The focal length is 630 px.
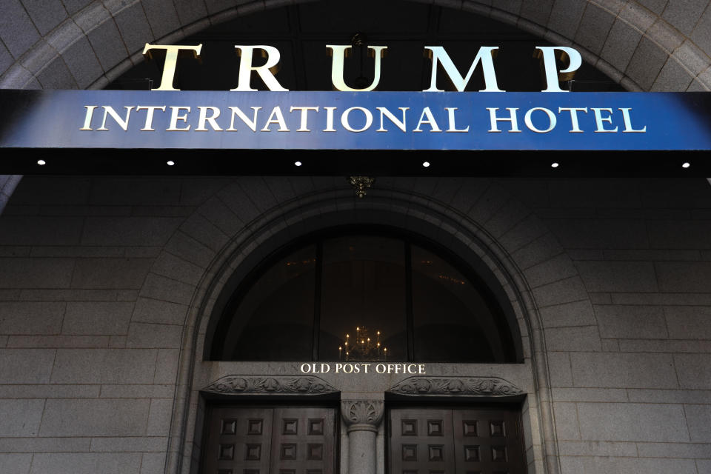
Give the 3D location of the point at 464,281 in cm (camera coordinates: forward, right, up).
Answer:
(1033, 179, -74)

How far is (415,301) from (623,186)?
3.81m

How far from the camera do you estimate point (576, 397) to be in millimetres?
8539

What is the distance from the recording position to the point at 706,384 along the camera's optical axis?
28.3 feet

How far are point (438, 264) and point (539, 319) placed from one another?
1.98 meters

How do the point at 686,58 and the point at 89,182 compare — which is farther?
the point at 89,182

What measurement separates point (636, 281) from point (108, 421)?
7741 millimetres

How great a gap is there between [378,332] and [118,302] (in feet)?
12.7

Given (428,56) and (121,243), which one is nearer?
(428,56)

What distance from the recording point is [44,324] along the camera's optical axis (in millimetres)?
8977

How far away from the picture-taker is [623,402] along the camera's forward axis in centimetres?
851

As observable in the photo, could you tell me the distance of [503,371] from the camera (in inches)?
357

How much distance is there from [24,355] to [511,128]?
720 centimetres

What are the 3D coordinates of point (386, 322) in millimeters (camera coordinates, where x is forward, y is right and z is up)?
(9758, 478, -1331)

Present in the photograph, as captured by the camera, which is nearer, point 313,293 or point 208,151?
point 208,151

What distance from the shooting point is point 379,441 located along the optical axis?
8.73 metres

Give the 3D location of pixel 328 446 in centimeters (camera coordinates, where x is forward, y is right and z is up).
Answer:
(892, -38, -299)

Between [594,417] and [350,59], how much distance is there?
6.20m

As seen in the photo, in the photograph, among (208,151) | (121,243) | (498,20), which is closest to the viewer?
(208,151)

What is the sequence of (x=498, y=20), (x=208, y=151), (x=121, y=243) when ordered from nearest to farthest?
(x=208, y=151), (x=498, y=20), (x=121, y=243)

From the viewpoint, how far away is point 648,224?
9.73m

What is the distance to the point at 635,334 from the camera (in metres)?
8.96

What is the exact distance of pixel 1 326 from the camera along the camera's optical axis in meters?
8.95
